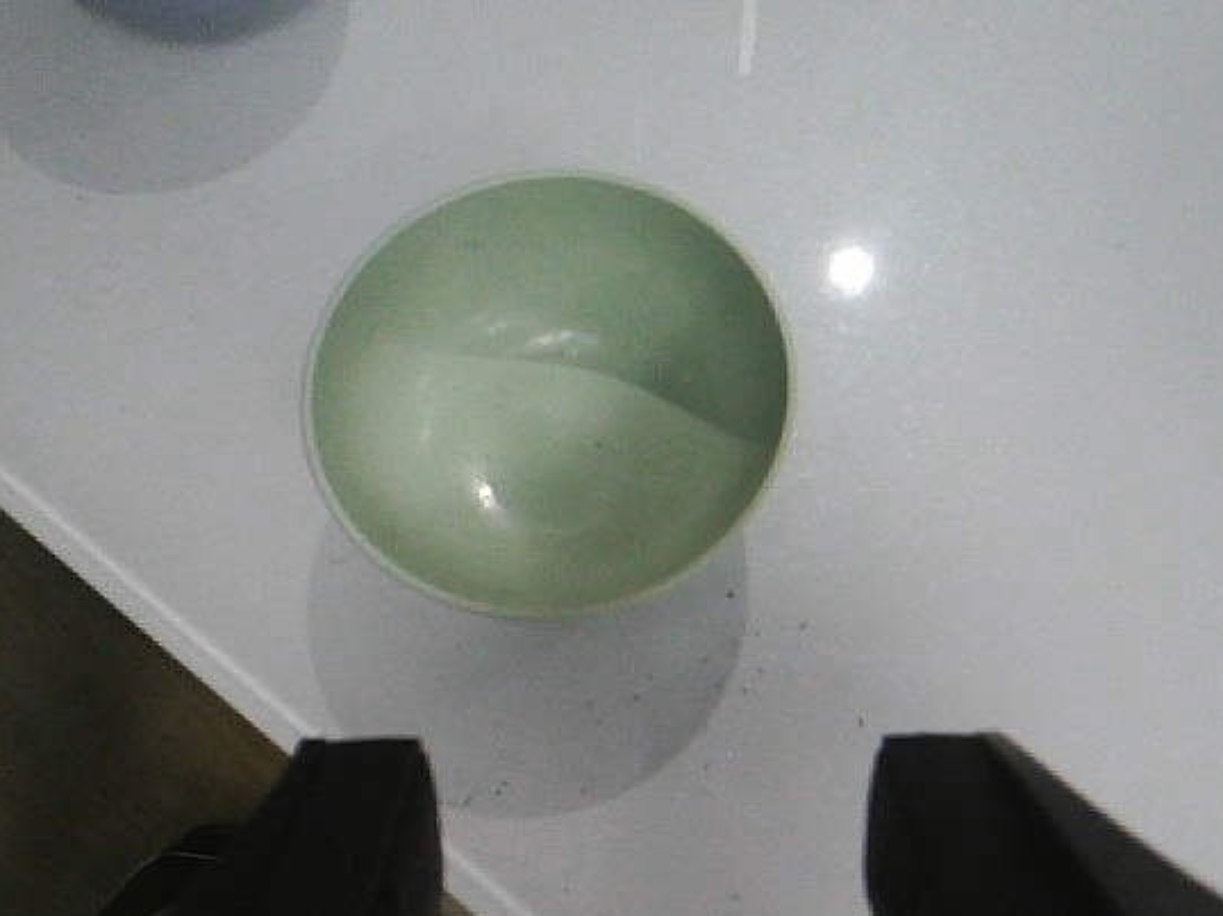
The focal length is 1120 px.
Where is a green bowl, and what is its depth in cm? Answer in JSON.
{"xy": [551, 387], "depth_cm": 35.6}
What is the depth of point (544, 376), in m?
0.357
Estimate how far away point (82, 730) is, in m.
1.168
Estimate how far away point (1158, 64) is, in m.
0.399
